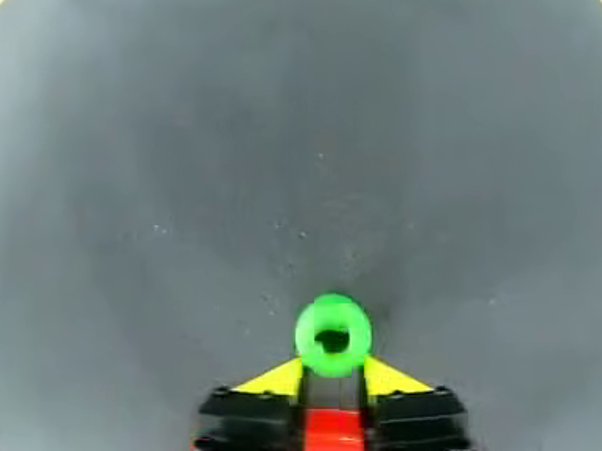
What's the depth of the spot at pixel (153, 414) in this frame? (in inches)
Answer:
The camera is 5.8 in from the spot at pixel (153, 414).
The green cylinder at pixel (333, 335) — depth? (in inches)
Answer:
Its depth is about 4.1 in.
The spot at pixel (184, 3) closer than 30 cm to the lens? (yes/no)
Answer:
yes
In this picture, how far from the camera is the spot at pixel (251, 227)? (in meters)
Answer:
The spot at pixel (251, 227) sits about 0.147 m away.
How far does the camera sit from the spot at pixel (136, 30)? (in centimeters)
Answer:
Maybe 16.1 cm.
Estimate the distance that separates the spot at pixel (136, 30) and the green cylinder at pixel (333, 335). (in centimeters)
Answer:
They're about 20.6 cm apart.
